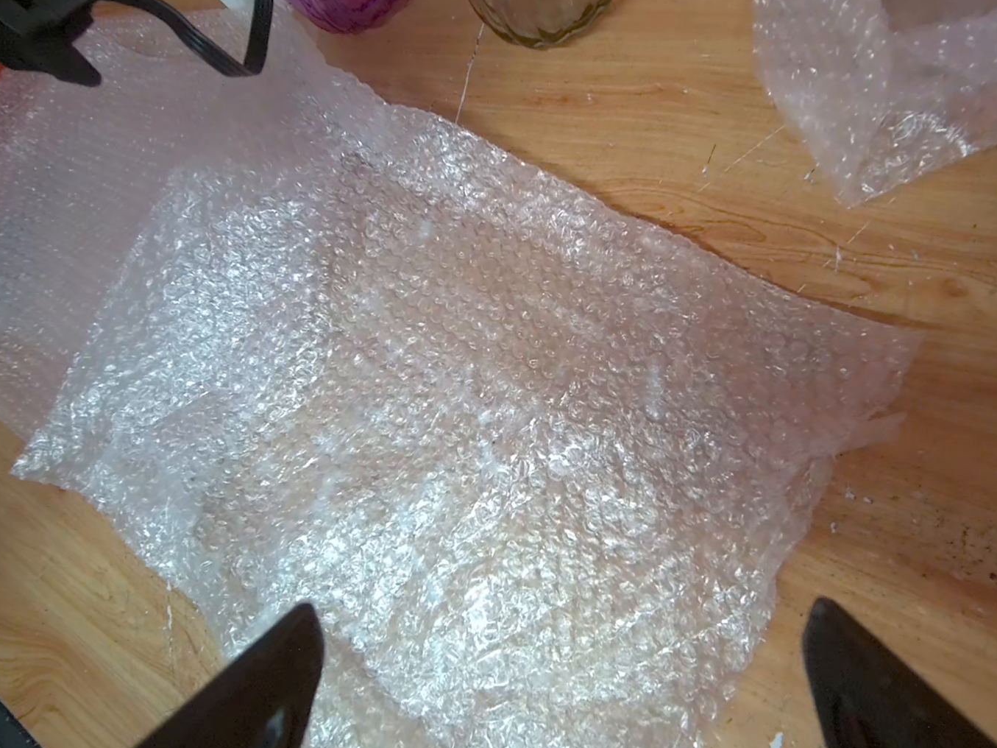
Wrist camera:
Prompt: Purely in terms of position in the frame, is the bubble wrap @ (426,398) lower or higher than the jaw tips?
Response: higher

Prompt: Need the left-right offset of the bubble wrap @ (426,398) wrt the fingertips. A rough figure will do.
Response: 8 cm left

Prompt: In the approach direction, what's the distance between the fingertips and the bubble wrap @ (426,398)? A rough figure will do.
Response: ~17 cm

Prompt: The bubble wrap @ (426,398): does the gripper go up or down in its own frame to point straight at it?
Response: down

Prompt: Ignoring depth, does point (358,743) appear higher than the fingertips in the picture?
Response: no

